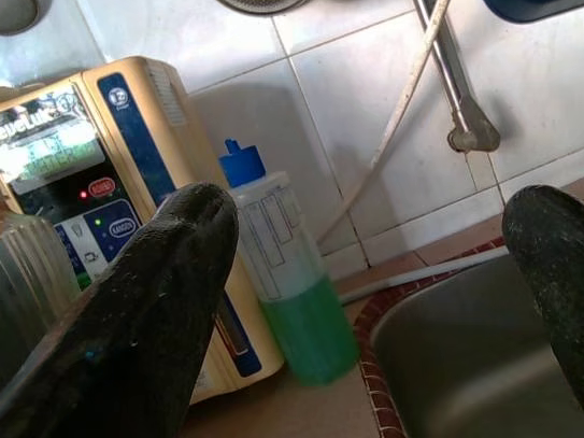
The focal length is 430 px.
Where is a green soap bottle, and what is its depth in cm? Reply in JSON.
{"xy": [292, 287], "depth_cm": 34.2}
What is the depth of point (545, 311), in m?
0.08
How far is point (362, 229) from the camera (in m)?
0.55
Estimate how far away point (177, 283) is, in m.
0.07
